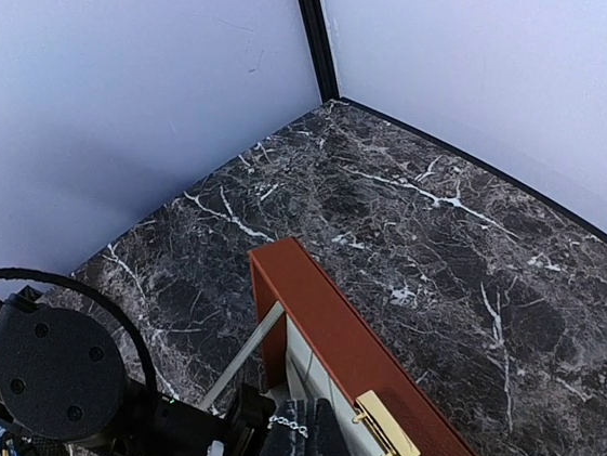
Prompt: Is it the point at <566, 99> or the point at <361, 33> that's farther from the camera?
Response: point at <361, 33>

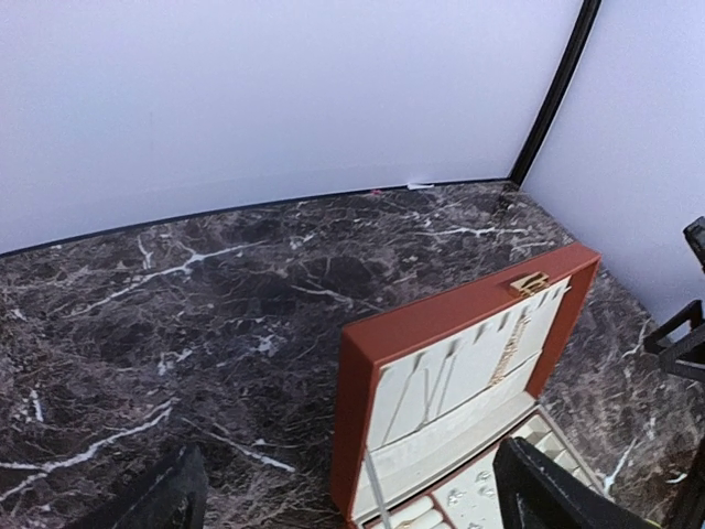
Prompt: Is it the point at <246, 200> or the point at <36, 129> that's farther from the camera?
Response: point at <246, 200>

